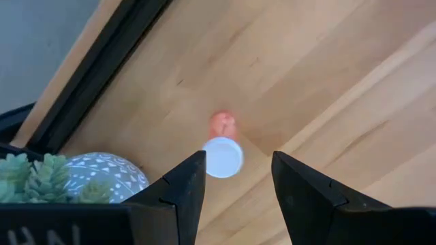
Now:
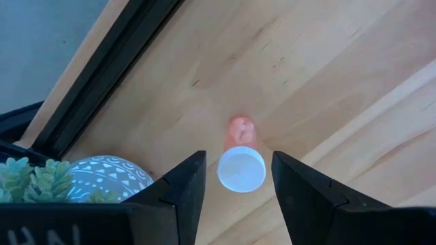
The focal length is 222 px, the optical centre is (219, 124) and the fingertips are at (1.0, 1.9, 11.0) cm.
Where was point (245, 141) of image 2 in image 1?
[227, 134]
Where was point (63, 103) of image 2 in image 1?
[56, 103]
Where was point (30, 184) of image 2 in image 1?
[30, 176]
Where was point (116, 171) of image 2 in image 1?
[108, 165]
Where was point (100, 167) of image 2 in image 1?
[93, 162]
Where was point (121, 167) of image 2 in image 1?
[113, 162]
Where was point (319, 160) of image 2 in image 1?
[297, 148]
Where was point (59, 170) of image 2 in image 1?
[57, 163]
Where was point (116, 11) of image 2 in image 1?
[106, 16]
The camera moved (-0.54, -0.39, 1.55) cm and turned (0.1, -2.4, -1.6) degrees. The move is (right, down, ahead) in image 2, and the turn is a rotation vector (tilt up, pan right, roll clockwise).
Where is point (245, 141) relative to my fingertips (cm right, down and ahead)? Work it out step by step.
Same point in image 1: (227, 134)
Lens distortion: small
Without the rotation = (227, 134) rotated by (-0.1, 2.4, 1.6) degrees = (236, 135)
Disparity in x = 236 - 245 = -9 px, too small to triangulate
Estimated depth ~ 16.0 cm
Right of the camera = (x - centre x) * depth / focal length = (245 - 219) * 16.0 / 222 = 1.9 cm
Down from the camera = (y - centre y) * depth / focal length = (141 - 124) * 16.0 / 222 = 1.2 cm
Offset = (right, down, depth) - fingertips = (1.9, 1.2, 16.0) - (1.0, 1.9, 11.0) = (0.9, -0.7, 5.0) cm
Between the fingers? no
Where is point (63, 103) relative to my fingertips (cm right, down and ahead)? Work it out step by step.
Same point in image 1: (56, 103)
Lens distortion: small
Without the rotation = (56, 103) rotated by (-0.1, 2.4, 1.6) degrees = (71, 100)
Disparity in x = 71 - 63 = 8 px, too small to triangulate
Estimated depth ~ 15.7 cm
Right of the camera ~ -11.3 cm
Down from the camera ~ -1.6 cm
Offset = (right, down, depth) - fingertips = (-11.3, -1.6, 15.7) - (1.0, 1.9, 11.0) = (-12.3, -3.5, 4.7) cm
Between the fingers? no
